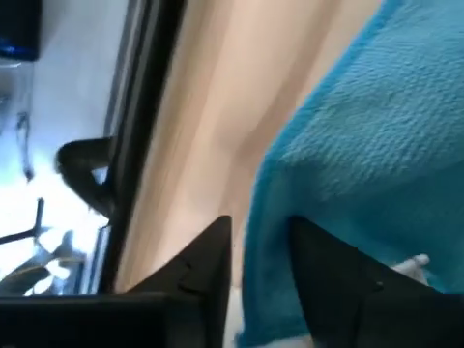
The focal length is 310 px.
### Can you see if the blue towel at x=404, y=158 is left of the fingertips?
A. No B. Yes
A

